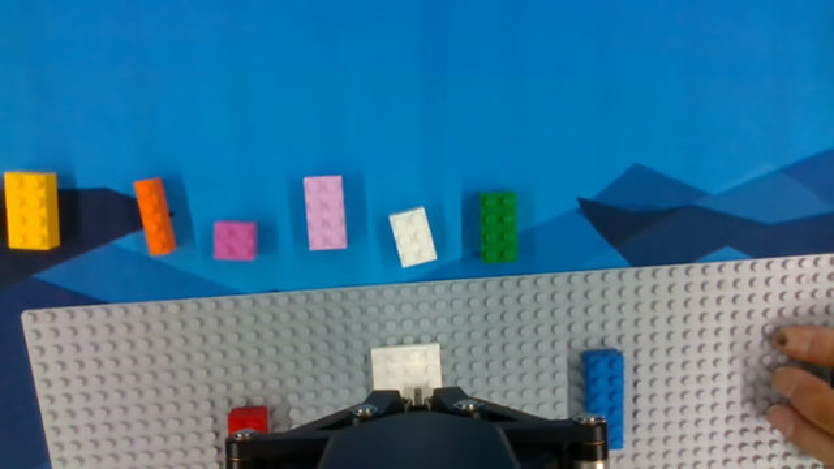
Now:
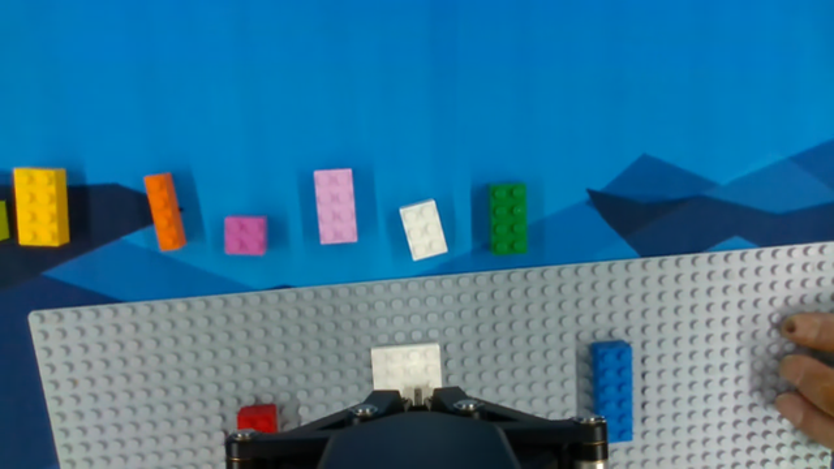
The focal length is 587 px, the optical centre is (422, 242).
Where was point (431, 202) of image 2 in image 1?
[421, 210]
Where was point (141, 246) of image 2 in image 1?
[131, 250]
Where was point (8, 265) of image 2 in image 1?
[1, 267]
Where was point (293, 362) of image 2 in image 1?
[285, 365]
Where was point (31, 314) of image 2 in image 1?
[25, 313]
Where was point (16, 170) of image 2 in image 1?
[6, 174]
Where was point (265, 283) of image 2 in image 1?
[254, 287]
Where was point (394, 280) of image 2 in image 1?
[386, 285]
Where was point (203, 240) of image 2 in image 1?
[193, 245]
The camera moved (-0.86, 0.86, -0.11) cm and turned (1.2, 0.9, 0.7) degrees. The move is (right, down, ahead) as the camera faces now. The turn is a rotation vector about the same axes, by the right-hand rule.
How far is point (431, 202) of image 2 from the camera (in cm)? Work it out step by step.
Same point in image 1: (421, 210)
Lens distortion: small
With the camera's turn undone = (421, 210) rotated by (-1.2, -0.9, -0.7) degrees = (411, 222)
Parallax in x = 411 − 431 = -20 px
Pixels from centre = 411 − 422 = -11 px
Depth = (focal length × move right − pixels from centre × move ahead) / parallax = (587 × (-0.86) − (-11) × (-0.11)) / (-20) = (-504.82 − 1.21) / (-20) = -506.03 / (-20) = 25.3 cm
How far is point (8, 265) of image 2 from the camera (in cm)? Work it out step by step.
Same point in image 1: (1, 267)
Lens distortion: small
With the camera's turn undone = (1, 267) rotated by (-1.2, -0.9, -0.7) degrees = (-13, 285)
Parallax in x = -13 − 8 = -21 px
Pixels from centre = -13 − 422 = -435 px
Depth = (focal length × move right − pixels from centre × move ahead) / parallax = (587 × (-0.86) − (-435) × (-0.11)) / (-21) = (-504.82 − 47.85) / (-21) = -552.67 / (-21) = 26.3 cm
